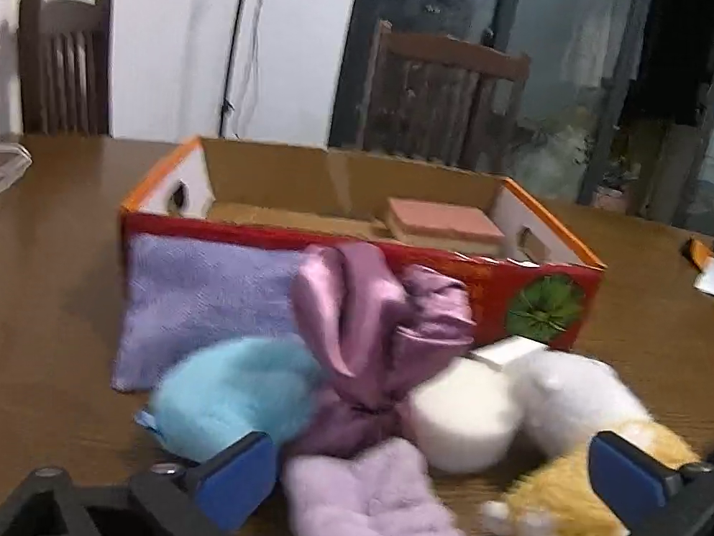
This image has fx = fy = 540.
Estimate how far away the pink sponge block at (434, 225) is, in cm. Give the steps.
Real size ≈ 11.2 cm
Edges: (386, 219), (503, 234)
Size in the image = √((503 - 386)² + (234 - 219)²) = 118 px
Distance = focal length × real size / size in the image = 540 × 11.2 / 118 = 51.3 cm
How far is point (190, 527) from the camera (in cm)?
7.3
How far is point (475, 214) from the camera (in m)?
0.540
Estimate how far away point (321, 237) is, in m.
0.317
